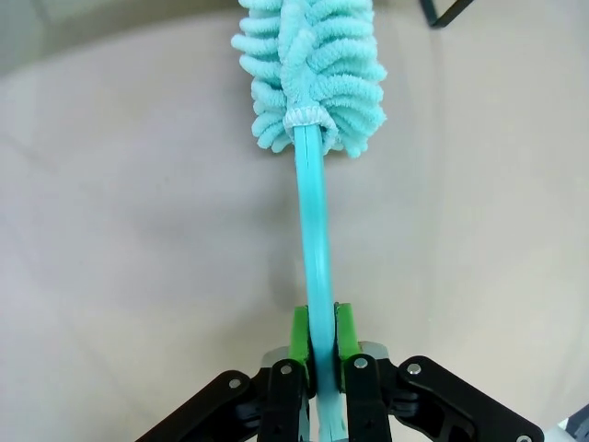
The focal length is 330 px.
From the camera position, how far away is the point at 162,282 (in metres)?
0.193

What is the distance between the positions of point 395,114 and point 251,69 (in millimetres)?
114

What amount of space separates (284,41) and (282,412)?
0.127 m

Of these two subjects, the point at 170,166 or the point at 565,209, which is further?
the point at 565,209

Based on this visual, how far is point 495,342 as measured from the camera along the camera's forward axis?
0.734ft

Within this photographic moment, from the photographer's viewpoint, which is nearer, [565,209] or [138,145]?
[138,145]

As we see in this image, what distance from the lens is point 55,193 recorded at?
181 millimetres

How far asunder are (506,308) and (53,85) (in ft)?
1.244

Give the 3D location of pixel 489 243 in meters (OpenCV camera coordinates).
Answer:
(0.139, 0.012, 0.218)

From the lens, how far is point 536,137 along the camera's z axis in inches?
8.68

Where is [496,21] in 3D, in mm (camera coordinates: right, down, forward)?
(171, -177, 213)

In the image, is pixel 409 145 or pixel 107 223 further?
pixel 409 145

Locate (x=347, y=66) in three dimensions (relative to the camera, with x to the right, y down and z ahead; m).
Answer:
(0.020, -0.064, 0.122)

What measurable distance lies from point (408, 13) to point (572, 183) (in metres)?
0.207

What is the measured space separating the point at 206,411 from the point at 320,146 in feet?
0.321

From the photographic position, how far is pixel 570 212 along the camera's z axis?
229 mm

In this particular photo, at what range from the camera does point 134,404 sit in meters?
0.194

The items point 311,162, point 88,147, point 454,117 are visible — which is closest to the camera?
point 311,162

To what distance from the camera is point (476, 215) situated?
215 millimetres

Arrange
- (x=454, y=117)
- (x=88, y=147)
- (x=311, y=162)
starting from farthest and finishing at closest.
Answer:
(x=454, y=117) > (x=88, y=147) > (x=311, y=162)

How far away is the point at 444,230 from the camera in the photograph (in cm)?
21.2

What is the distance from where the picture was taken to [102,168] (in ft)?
0.606

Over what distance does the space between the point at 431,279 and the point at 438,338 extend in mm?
45
